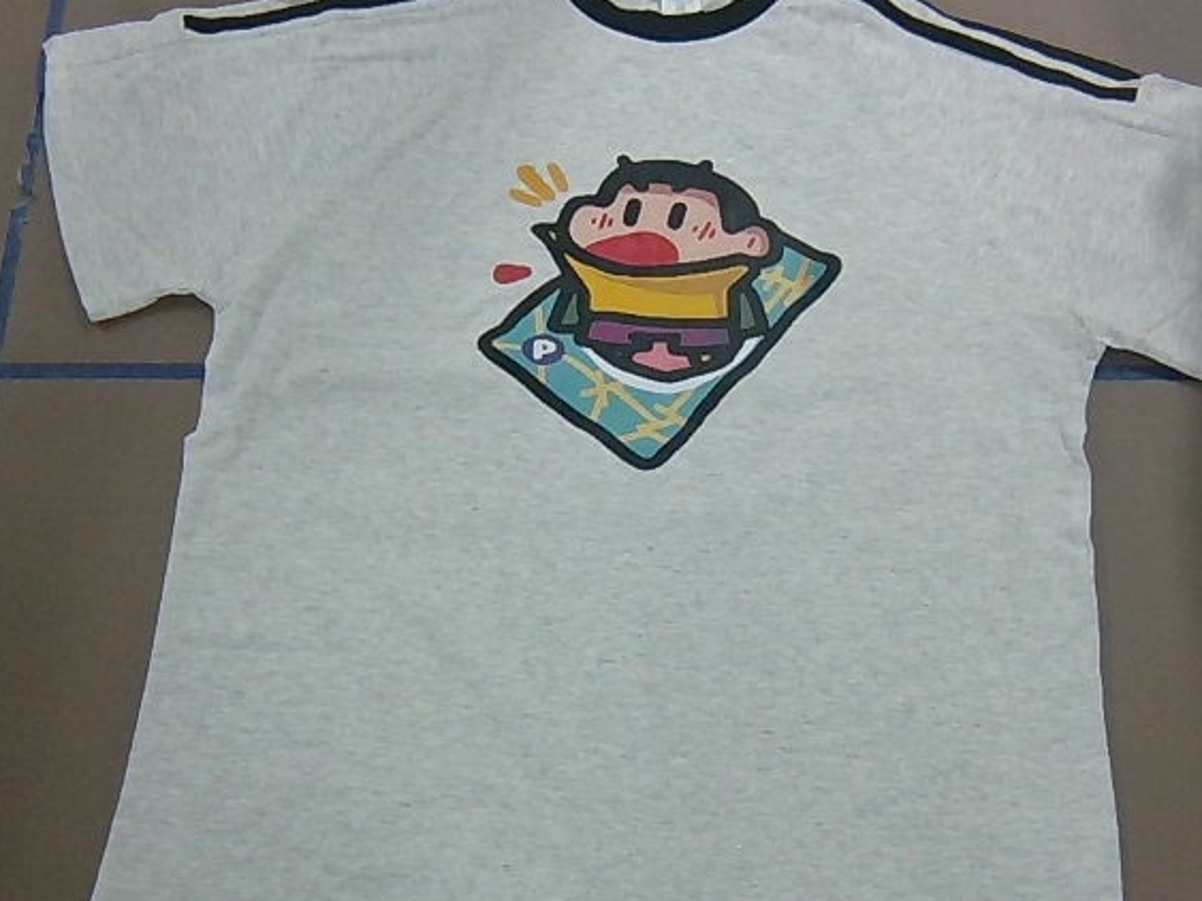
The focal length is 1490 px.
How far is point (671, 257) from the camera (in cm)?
92.7
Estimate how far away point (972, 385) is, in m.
0.895
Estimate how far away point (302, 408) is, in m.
0.886
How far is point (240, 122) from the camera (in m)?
0.956
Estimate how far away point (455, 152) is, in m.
0.947
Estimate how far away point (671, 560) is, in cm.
85.2
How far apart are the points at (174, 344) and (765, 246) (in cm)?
36.5
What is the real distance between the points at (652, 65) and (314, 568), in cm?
39.8
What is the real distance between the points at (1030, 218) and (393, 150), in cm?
40.3
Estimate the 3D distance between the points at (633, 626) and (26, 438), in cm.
37.8
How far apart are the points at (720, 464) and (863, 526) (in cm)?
9.1
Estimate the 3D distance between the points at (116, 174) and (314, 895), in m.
0.472
